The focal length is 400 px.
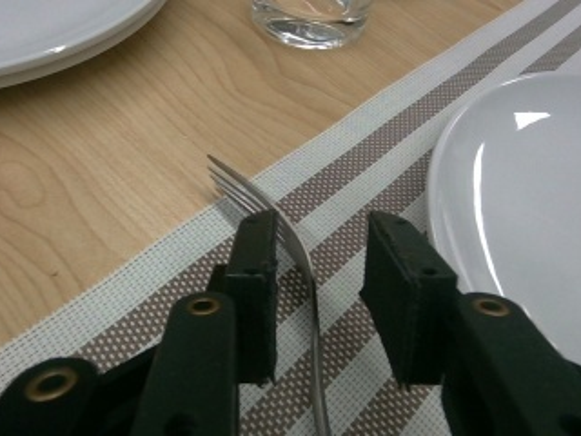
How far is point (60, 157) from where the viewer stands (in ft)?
0.480

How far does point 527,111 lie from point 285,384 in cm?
15.8

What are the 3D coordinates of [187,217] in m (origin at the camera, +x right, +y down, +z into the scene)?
(-0.036, 0.000, 0.140)

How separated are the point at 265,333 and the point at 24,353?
3.16 inches

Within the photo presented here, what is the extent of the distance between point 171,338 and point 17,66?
0.128 meters

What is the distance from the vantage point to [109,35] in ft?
0.501

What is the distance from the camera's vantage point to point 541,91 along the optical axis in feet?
0.593

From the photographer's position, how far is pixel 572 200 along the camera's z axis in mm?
162

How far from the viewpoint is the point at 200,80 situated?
0.178 meters

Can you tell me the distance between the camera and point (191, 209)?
14.1cm

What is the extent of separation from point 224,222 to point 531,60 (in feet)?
0.656

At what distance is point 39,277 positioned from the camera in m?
0.121

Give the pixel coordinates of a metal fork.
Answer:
[267,202]

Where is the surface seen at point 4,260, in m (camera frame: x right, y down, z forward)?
(-0.090, 0.013, 0.123)

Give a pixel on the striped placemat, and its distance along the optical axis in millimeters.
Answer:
[151,309], 120 millimeters

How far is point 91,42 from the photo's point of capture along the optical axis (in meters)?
0.148

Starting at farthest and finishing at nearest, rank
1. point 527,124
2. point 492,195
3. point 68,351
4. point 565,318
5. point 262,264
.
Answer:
1. point 527,124
2. point 492,195
3. point 565,318
4. point 68,351
5. point 262,264

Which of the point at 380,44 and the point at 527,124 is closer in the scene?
the point at 527,124

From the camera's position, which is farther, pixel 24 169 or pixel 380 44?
pixel 380 44
